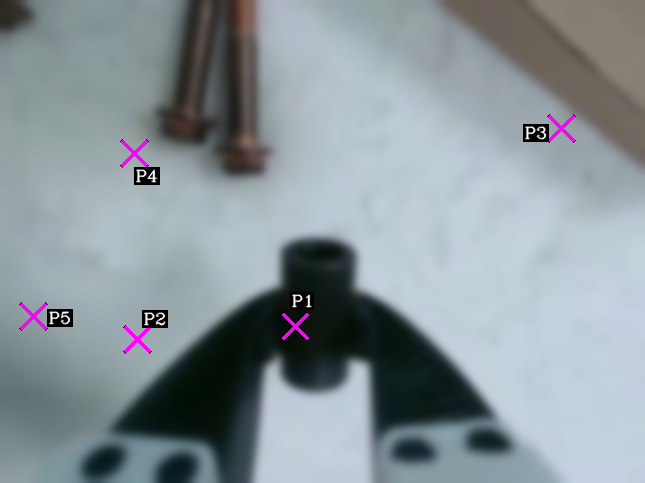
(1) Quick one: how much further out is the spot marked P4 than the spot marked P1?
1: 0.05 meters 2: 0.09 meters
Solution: 1
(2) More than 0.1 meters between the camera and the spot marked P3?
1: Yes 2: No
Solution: 1
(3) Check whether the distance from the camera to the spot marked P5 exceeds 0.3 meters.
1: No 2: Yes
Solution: 1
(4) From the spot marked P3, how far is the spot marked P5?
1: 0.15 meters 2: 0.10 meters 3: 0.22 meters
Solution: 3
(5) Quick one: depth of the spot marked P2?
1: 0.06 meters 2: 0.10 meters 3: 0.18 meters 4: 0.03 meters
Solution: 3
